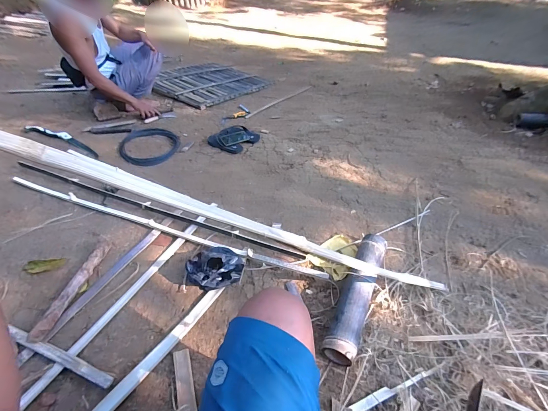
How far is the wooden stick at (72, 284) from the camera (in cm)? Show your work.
Edges: (108, 240), (32, 341)
Physical span ≈ 43.0 cm
Span in pixels = √((108 - 32)² + (341 - 240)²) = 126 px
Focal length ≈ 280 px
Depth = focal length × physical span / span in pixels = 280 × 43.0 / 126 = 95.6 cm
